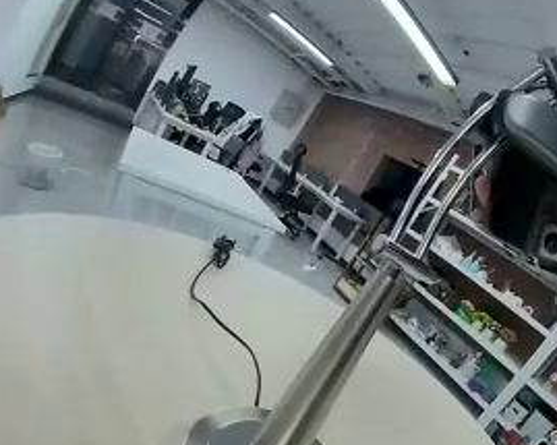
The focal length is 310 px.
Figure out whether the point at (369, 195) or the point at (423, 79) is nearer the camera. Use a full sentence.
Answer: Weighing the point at (423, 79) against the point at (369, 195) for camera distance, the nearer is the point at (423, 79).
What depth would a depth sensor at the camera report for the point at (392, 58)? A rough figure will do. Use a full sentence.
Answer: The distance from the camera to the point at (392, 58) is 4.4 m.
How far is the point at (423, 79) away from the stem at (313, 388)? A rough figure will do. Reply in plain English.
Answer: Straight-line distance, the point at (423, 79) to the stem at (313, 388): 3.9 m.
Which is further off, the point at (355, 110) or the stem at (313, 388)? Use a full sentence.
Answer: Between the point at (355, 110) and the stem at (313, 388), the one lying at greater depth is the point at (355, 110).
